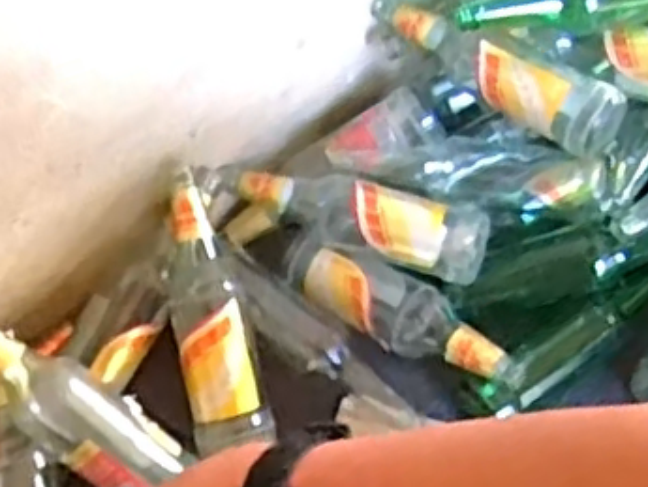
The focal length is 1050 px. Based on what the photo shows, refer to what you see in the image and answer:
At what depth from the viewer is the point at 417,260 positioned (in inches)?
37.96

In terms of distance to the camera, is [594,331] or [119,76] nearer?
[119,76]

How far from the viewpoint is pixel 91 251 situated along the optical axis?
0.990 metres

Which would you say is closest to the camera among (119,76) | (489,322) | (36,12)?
(36,12)

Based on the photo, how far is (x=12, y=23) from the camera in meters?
0.757

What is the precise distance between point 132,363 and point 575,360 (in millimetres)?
418

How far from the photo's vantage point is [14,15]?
2.465 ft

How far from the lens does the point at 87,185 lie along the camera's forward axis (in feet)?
3.054

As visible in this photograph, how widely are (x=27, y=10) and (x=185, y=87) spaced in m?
0.201

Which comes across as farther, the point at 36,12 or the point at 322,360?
the point at 322,360

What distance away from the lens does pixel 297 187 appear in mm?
1013

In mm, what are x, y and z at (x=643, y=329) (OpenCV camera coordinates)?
(327, 89, 1054)

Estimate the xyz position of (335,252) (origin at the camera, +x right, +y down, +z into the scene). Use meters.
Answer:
(0.011, 0.008, 1.005)

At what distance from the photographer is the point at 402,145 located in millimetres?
1028

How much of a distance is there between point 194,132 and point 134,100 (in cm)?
9.9

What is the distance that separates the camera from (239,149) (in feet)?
3.444

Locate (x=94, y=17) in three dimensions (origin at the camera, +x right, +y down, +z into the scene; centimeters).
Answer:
(-17.4, -17.3, 81.2)

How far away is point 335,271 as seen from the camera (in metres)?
1.002

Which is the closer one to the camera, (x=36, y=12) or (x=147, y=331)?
(x=36, y=12)

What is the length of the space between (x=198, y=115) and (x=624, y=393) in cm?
49.3

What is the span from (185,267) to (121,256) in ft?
0.242

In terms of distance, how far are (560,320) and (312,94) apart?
33.4 cm

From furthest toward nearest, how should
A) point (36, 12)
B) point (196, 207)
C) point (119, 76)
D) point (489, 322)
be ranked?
point (489, 322) > point (196, 207) > point (119, 76) > point (36, 12)
